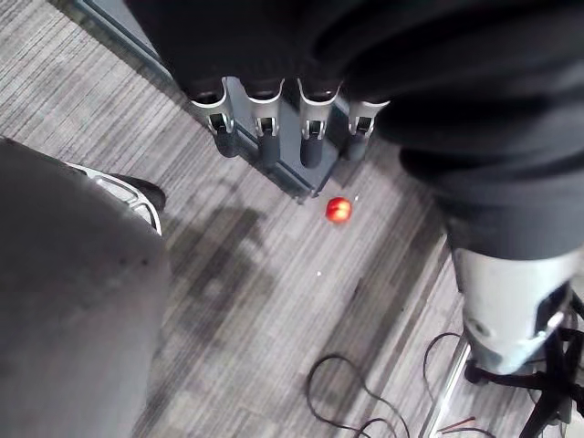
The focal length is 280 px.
Estimate the camera's range to pixel (21, 409). Report lengths in m. Answer in a sentence. The depth of pixel (21, 409) is 0.078 m.
Is the camera more than 0.54 m away from pixel (357, 323)? Reply YES or NO. YES.
Guess how far pixel (380, 221) is from the lens. Report lengths in m. Answer in a sentence. Along the camera's viewing axis, pixel (380, 221) is 0.729 m out.
how far is pixel (380, 221) from pixel (61, 315) in real life
Report lengths in m. Tell me briefly. Straight-line distance, pixel (61, 315) to pixel (380, 221): 0.696 m.
